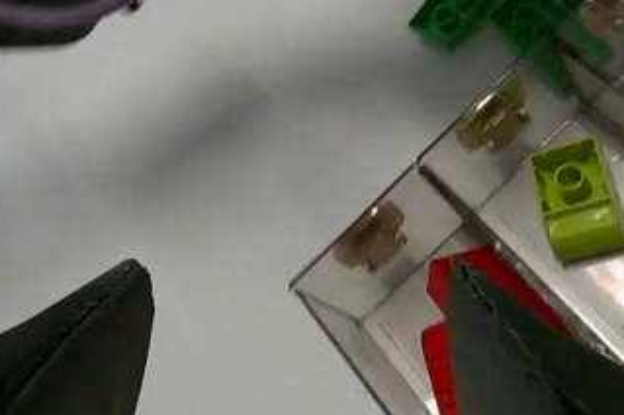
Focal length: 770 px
- How wide should I open the fingers to get around the small green plastic brick near (x=585, y=222)?
- Approx. 32 millimetres.
- How long is the small green plastic brick near (x=585, y=222) physically?
- Approx. 52 millimetres.
- Distance of the small green plastic brick near (x=585, y=222) from the lens?
- Approx. 333 millimetres.
